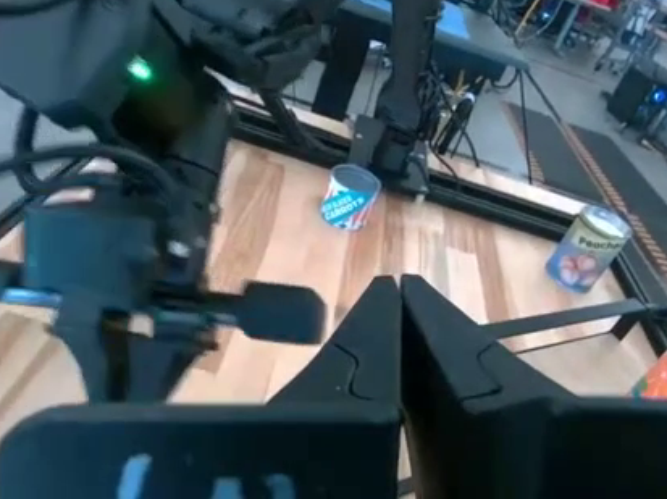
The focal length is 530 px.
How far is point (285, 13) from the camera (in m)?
0.29
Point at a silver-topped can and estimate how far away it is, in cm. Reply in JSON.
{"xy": [590, 246], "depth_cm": 68.3}
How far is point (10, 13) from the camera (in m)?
0.21
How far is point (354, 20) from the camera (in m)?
1.15
